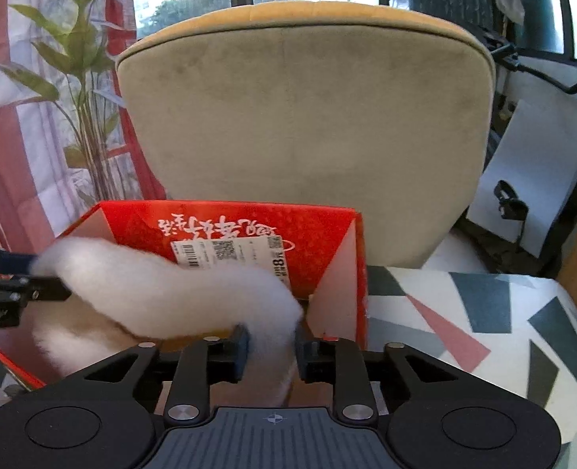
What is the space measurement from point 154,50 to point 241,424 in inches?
11.94

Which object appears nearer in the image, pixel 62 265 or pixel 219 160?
pixel 62 265

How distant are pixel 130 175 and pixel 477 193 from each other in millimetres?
1130

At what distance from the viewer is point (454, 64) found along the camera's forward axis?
0.197 m

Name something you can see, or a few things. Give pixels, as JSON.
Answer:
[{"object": "open red box", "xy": [337, 256]}]

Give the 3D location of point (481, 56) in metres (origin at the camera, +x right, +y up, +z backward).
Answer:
(0.174, 0.161, -0.186)

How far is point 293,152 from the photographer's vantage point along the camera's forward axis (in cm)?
29.3

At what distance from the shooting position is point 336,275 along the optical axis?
0.847 feet

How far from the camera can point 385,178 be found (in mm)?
305

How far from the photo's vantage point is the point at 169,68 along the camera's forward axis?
239 millimetres

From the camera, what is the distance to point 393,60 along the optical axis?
20.6 centimetres

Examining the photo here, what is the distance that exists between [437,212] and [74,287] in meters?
0.402

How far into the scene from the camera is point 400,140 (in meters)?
0.268

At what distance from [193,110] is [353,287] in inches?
9.10

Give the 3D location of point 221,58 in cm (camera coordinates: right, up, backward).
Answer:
(-5.7, 15.7, -22.4)

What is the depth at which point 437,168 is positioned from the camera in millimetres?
293

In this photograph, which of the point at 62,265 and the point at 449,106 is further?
the point at 449,106
